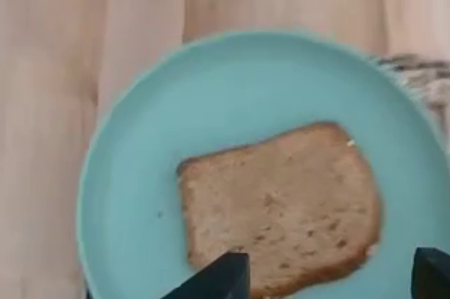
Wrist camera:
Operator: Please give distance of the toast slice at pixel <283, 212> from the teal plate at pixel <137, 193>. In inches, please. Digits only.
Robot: 2.9
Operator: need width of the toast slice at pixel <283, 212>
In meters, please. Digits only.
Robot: 0.106
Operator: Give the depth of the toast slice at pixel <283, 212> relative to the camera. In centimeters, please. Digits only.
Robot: 24.4
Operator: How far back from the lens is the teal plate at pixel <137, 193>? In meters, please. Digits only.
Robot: 0.227
